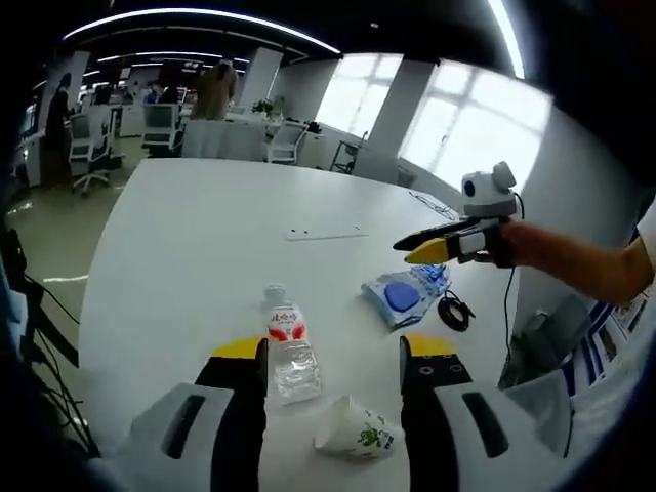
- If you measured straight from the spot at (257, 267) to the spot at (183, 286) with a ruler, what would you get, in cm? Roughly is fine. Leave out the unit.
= 15
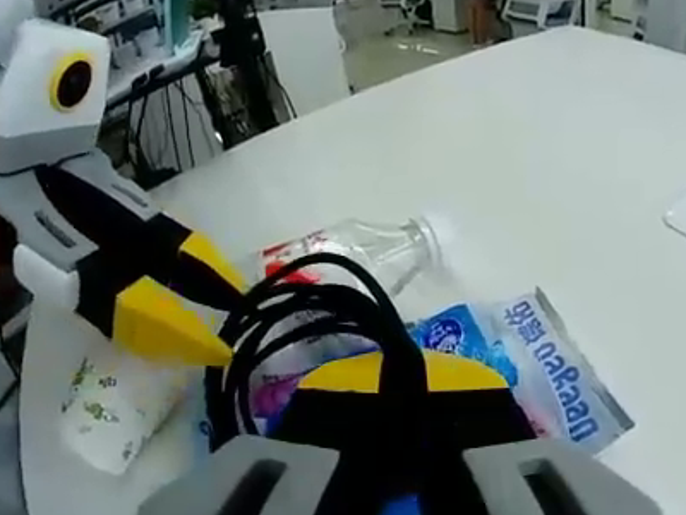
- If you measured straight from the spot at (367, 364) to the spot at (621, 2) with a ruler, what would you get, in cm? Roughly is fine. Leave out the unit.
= 544
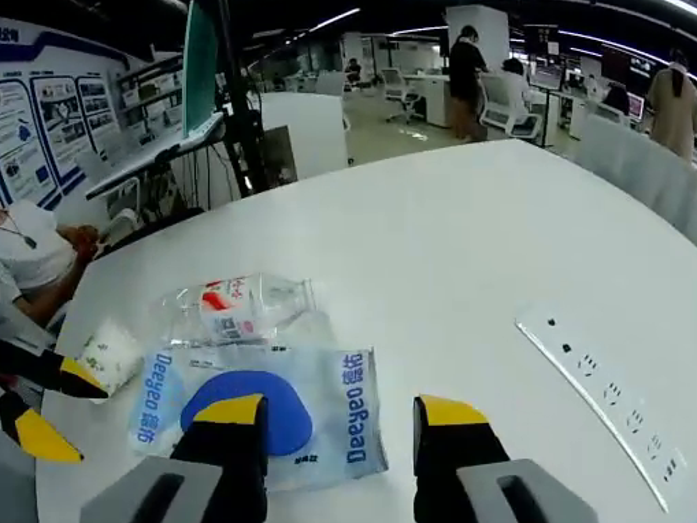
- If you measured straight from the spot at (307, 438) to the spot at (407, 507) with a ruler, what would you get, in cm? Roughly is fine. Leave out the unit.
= 9
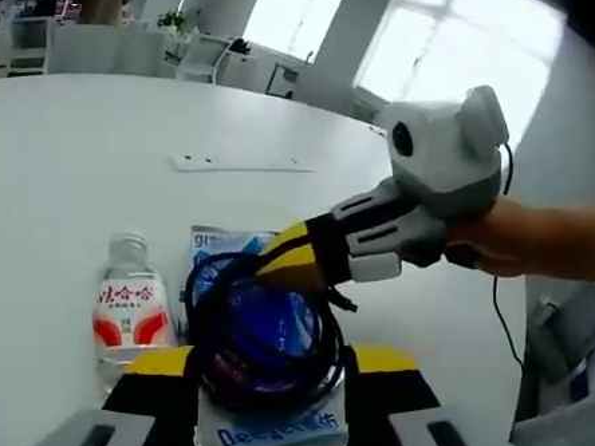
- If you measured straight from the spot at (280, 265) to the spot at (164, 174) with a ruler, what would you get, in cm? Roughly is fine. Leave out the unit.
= 25
